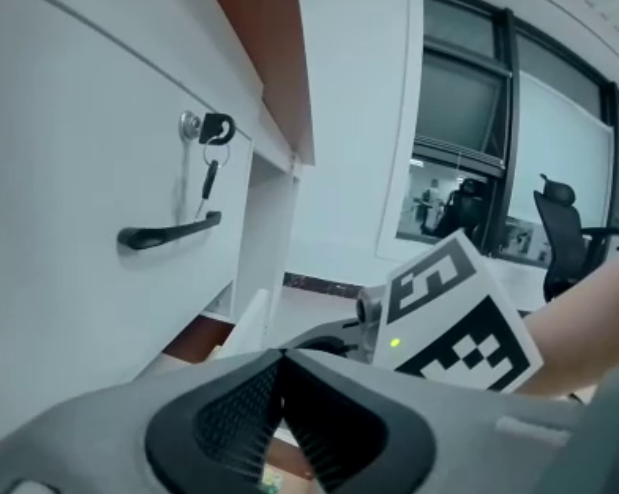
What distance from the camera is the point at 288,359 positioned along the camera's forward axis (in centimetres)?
9.8

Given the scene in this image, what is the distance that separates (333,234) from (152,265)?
132.0 cm

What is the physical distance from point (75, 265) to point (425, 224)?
1.983 meters

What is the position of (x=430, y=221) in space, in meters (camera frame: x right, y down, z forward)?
(0.942, -0.190, 1.772)

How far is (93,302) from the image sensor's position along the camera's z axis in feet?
0.276

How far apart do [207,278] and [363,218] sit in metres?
1.268

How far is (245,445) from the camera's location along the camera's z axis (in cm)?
7.2

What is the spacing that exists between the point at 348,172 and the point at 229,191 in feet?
3.961

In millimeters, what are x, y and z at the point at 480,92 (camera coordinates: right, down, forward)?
(1412, -1215, 1513)

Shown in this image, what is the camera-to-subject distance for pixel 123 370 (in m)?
0.109

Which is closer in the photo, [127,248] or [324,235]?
[127,248]

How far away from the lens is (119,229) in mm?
95

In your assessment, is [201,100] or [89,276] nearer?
[89,276]

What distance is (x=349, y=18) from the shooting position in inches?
44.39

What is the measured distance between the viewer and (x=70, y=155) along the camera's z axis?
5.9cm

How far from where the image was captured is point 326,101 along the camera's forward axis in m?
1.257

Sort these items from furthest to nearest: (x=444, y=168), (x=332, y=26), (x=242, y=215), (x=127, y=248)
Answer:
1. (x=444, y=168)
2. (x=332, y=26)
3. (x=242, y=215)
4. (x=127, y=248)

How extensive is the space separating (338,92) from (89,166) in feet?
4.874

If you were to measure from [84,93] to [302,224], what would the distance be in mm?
1362

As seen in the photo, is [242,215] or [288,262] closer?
[242,215]

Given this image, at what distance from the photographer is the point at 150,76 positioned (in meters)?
0.088

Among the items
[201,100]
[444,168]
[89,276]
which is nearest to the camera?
[89,276]

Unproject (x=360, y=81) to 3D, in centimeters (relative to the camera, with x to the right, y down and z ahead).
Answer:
(32.2, -97.1, 122.5)
